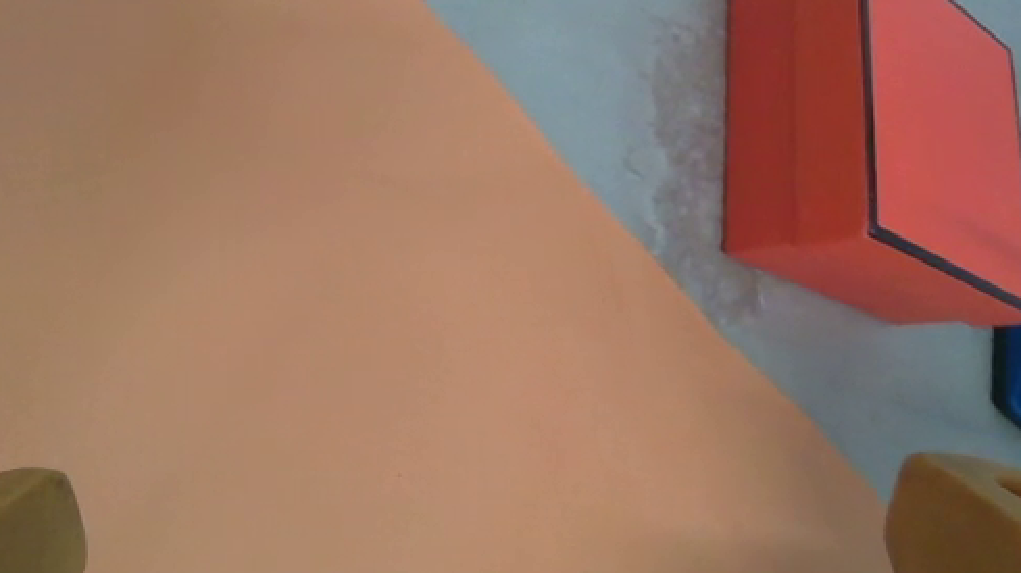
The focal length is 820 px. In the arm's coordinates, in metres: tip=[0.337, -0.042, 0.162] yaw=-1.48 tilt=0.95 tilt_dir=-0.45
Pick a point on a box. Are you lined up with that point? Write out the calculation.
Box: at (894, 132)
Going straight down, the gripper lands at: (137, 472)
Error right in the picture ≈ 0.263 m
Error up in the picture ≈ 0.135 m
Picture right, in the arm's axes = (cos(yaw), sin(yaw)) = (cos(-1.48), sin(-1.48)) = (0.091, -0.996)
Picture up, in the arm's axes = (-sin(yaw), cos(yaw)) = (0.996, 0.091)
Move = error right × picture right + error up × picture up = 0.263 × (0.091, -0.996) + 0.135 × (0.996, 0.091) = (0.158, -0.250) m
New position = tip + move = (0.337, -0.042) + (0.158, -0.250) = (0.495, -0.292) m
Distance to move = √(0.158² + (-0.250)²) = 0.296 m
Lined up (within 0.02 m)? 0.296 ≥ 0.02, so no
